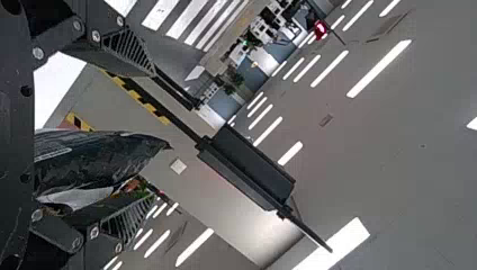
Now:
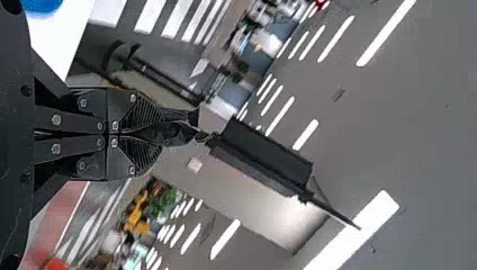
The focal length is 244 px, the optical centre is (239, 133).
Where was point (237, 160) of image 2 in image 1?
[224, 166]
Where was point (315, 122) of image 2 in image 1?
[299, 144]
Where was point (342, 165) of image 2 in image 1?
[321, 189]
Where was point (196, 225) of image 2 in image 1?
[165, 230]
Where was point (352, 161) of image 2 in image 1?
[331, 186]
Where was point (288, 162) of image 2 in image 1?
[272, 176]
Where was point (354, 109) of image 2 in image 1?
[339, 137]
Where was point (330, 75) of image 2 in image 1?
[320, 101]
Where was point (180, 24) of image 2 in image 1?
[186, 27]
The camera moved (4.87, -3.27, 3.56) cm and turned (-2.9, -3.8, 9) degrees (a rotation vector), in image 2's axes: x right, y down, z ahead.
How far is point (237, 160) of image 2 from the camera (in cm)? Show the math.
In image 1: (224, 166)
Lens distortion: small
Corrected for the turn = (224, 166) rotated by (2.9, 3.8, -9) degrees = (245, 154)
Disparity in x = 245 - 237 = 8 px, too small to triangulate
Estimated depth: about 164.0 cm
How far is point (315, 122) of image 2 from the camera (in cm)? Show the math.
In image 1: (299, 144)
Lens distortion: small
Corrected for the turn = (299, 144) rotated by (2.9, 3.8, -9) degrees = (316, 121)
Disparity in x = 316 - 315 = 1 px, too small to triangulate
Estimated depth: about 430.5 cm
